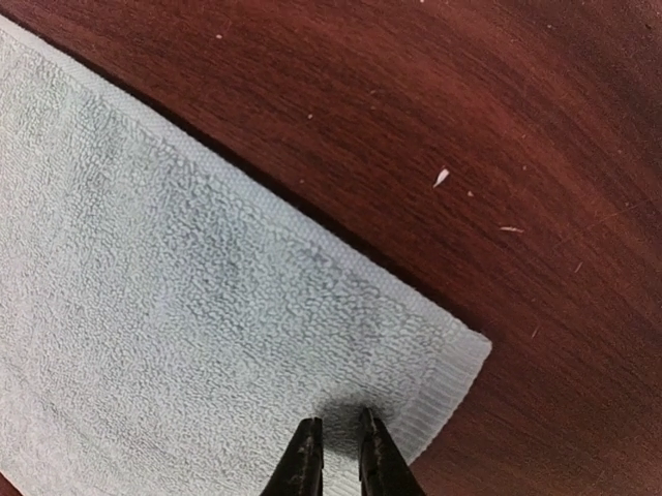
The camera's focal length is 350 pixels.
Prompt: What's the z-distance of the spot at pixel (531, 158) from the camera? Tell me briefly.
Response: The spot at pixel (531, 158) appears at a camera distance of 8.2 cm.

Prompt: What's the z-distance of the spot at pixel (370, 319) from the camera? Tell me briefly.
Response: The spot at pixel (370, 319) appears at a camera distance of 9.0 cm.

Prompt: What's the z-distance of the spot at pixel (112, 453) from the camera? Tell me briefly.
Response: The spot at pixel (112, 453) appears at a camera distance of 10.9 cm.

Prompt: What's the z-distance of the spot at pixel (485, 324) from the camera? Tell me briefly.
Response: The spot at pixel (485, 324) appears at a camera distance of 9.0 cm.

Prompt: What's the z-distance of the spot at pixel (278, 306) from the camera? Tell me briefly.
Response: The spot at pixel (278, 306) appears at a camera distance of 9.2 cm.

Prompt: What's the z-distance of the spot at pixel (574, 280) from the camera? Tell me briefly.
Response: The spot at pixel (574, 280) appears at a camera distance of 8.6 cm.

